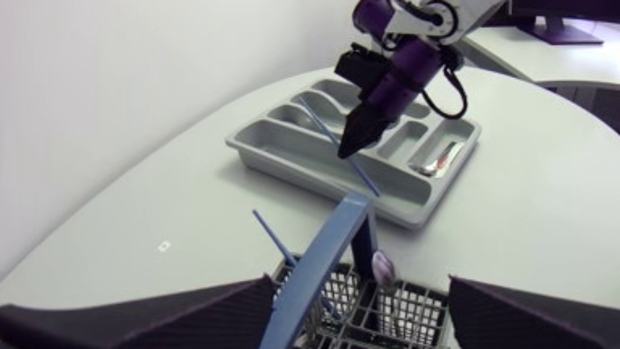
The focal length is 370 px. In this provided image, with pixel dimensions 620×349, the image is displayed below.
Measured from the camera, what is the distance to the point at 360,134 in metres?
0.444

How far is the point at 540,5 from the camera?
3.163ft

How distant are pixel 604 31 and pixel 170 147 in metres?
1.875

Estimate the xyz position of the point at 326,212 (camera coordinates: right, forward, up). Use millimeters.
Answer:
(24, 526, -55)

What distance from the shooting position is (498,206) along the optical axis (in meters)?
0.480

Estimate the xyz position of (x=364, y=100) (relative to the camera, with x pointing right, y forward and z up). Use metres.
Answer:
(0.065, 0.437, 0.090)

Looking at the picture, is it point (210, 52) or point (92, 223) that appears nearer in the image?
point (92, 223)

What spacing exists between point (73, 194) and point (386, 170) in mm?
605

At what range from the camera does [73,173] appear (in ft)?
2.041

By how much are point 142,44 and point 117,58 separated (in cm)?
6.5

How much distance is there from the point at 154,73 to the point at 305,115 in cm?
34.6

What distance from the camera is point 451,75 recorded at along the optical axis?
392mm

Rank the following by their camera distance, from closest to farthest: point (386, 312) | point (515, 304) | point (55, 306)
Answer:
point (515, 304) → point (386, 312) → point (55, 306)

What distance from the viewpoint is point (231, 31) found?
2.749 ft

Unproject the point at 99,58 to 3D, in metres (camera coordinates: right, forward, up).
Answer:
(-0.414, 0.601, 0.223)

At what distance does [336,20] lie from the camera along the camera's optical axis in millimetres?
1131

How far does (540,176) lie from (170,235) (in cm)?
59.9

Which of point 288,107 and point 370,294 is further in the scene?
point 288,107

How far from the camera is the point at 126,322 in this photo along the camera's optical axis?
0.054 m

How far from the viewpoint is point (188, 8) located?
2.371 ft

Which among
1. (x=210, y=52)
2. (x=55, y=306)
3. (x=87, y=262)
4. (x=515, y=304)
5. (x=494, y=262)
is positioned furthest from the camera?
(x=210, y=52)

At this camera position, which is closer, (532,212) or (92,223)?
(532,212)

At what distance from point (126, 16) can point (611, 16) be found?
1.622 meters
